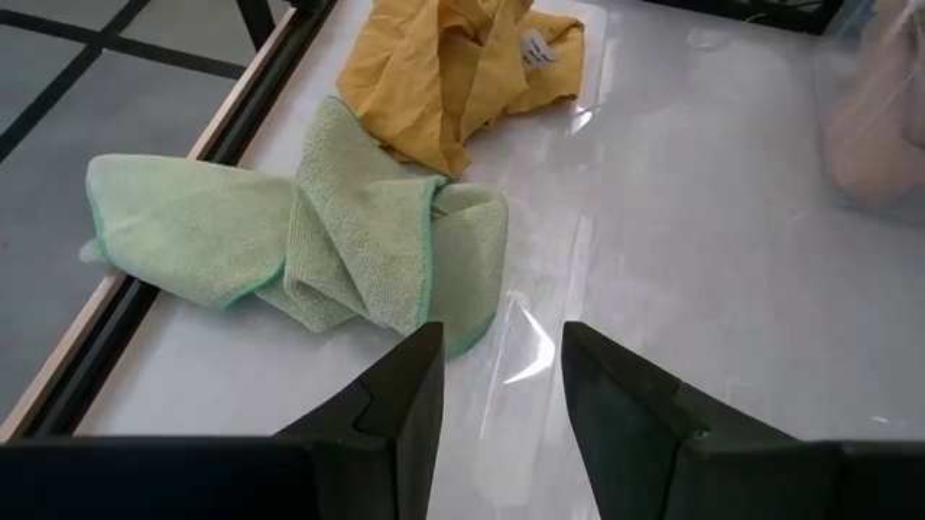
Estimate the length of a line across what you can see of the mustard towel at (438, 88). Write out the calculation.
Real size ≈ 21.5 cm
Edges: (338, 88), (578, 88)
Size in pixels = 578 - 338 = 240 px
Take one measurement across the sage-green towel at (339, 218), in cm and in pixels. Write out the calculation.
Real size ≈ 31.5 cm
Edges: (93, 160), (504, 257)
Size in pixels = √((504 - 93)² + (257 - 160)²) = 422 px
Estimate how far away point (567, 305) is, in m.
0.353
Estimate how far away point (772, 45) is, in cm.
50.0
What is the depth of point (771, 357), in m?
0.340
